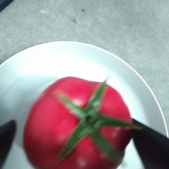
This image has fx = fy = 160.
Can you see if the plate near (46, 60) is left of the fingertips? yes
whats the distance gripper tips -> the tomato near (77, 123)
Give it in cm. 3.2cm
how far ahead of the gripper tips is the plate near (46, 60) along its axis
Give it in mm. 70mm
